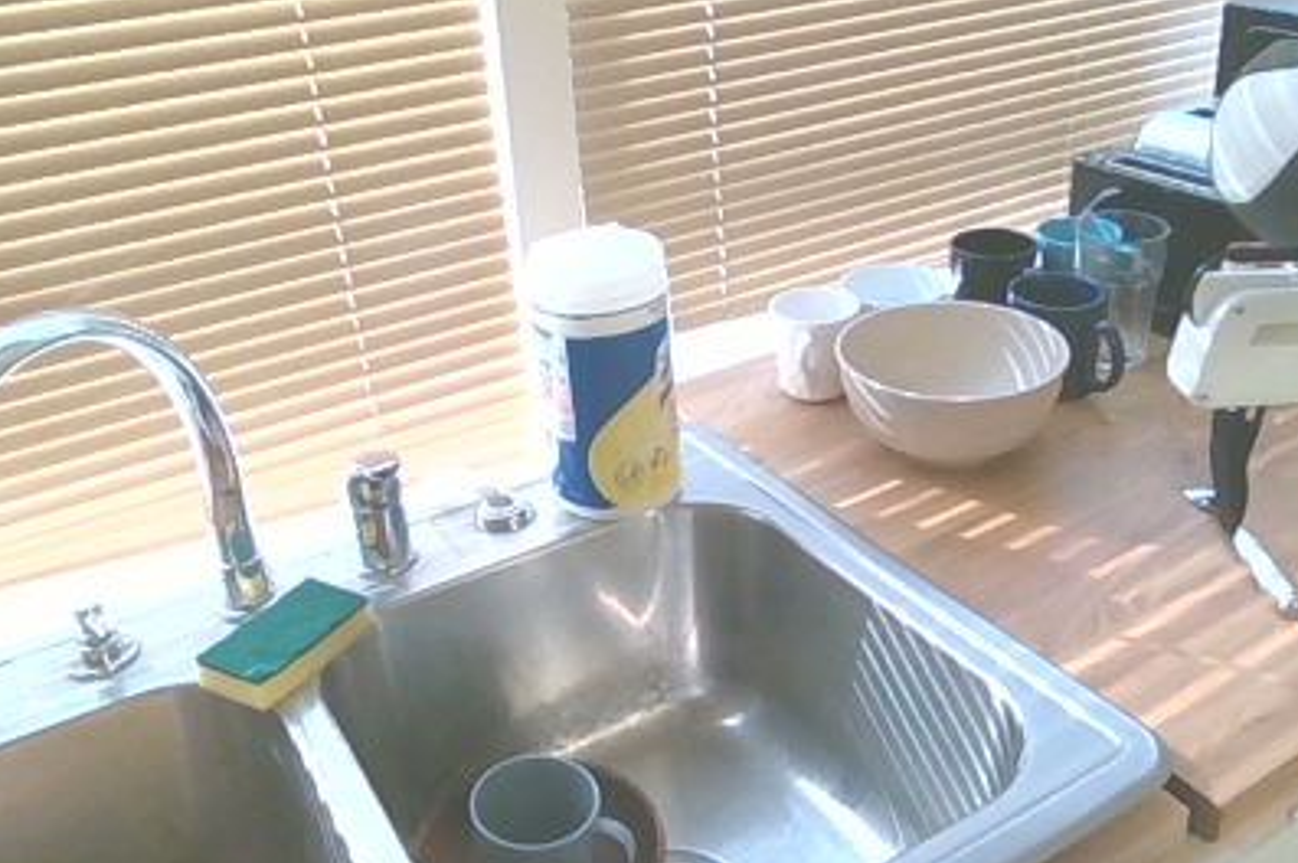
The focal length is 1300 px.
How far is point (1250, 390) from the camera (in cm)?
76.5
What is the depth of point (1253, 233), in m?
0.64
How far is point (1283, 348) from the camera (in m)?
0.76
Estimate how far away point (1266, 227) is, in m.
0.63
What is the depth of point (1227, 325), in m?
0.74
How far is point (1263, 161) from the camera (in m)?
0.62
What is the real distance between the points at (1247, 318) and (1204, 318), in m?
0.02
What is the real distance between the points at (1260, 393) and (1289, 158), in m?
0.21
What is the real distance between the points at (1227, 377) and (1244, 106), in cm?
19.3
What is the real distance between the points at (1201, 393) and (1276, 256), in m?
0.09
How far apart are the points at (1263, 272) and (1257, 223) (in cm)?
13.3
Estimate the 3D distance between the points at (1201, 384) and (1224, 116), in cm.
18.1
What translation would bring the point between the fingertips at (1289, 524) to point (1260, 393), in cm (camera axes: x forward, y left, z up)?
-6.7, 4.9, 8.8
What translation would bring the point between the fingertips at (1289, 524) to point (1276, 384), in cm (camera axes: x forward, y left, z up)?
-6.7, 4.0, 9.4
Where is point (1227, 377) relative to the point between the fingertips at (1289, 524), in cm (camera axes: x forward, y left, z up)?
-7.5, 7.2, 9.8
